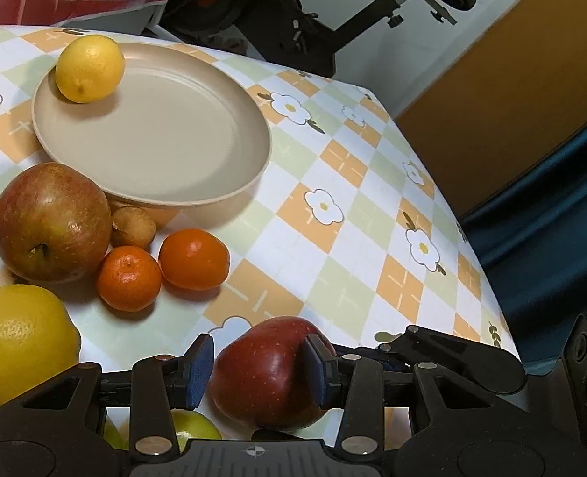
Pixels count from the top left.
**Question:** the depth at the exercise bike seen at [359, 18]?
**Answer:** 37.2in.

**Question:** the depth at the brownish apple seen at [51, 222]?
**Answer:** 5.1in.

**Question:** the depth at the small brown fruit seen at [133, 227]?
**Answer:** 7.3in.

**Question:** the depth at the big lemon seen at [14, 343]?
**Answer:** 3.9in.

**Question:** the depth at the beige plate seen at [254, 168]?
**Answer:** 10.7in.

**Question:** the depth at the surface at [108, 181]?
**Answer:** 8.4in.

